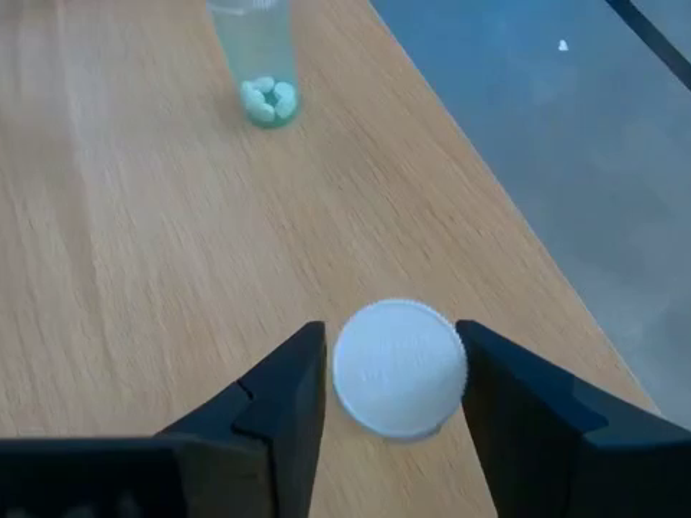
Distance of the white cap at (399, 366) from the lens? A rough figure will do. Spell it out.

nine centimetres

